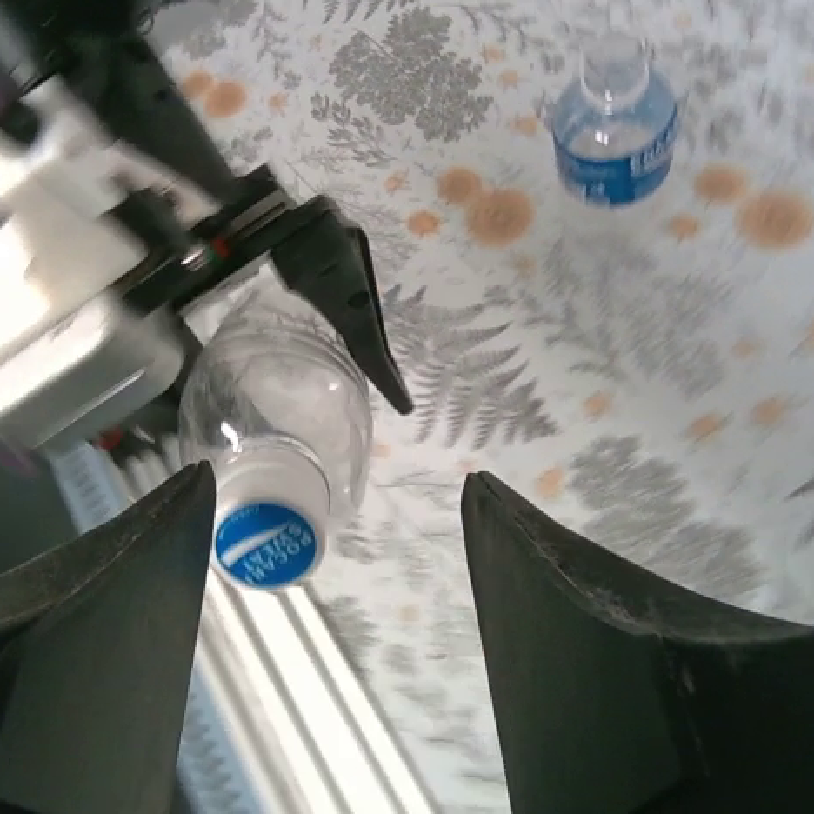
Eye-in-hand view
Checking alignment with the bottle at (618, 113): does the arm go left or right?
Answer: right
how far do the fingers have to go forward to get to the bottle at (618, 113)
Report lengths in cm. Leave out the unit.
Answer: 24.6
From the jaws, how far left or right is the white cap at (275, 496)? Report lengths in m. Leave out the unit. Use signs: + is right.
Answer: -0.015
